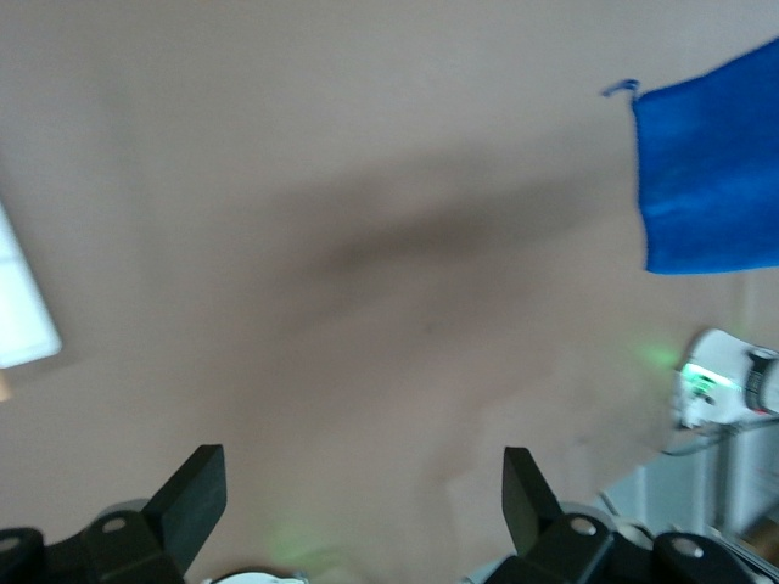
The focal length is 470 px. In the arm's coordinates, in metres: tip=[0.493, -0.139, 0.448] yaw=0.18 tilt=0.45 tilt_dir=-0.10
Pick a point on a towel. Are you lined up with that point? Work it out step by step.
Towel: at (713, 170)
Going straight down, the gripper lands at: (224, 281)
Gap right in the image ~ 0.295 m
Gap up in the image ~ 0.108 m
Image right, in the arm's axes = (cos(yaw), sin(yaw)) = (cos(0.18), sin(0.18)) = (0.984, 0.179)
Image up, in the arm's axes = (-sin(yaw), cos(yaw)) = (-0.179, 0.984)
Move = gap right * image right + gap up * image up = 0.295 * (0.984, 0.179) + 0.108 * (-0.179, 0.984) = (0.271, 0.159) m
Target = tip + move = (0.493, -0.139) + (0.271, 0.159) = (0.764, 0.020) m
Distance to move = sqrt(0.271**2 + 0.159**2) = 0.314 m
Lined up (within 0.02 m)? 0.314 >= 0.02, so no
